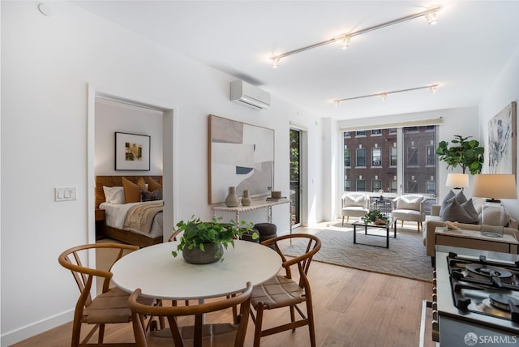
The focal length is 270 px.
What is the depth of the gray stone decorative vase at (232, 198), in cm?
355.7
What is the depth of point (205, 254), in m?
1.56
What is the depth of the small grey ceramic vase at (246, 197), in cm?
375.8
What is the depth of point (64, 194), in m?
2.23
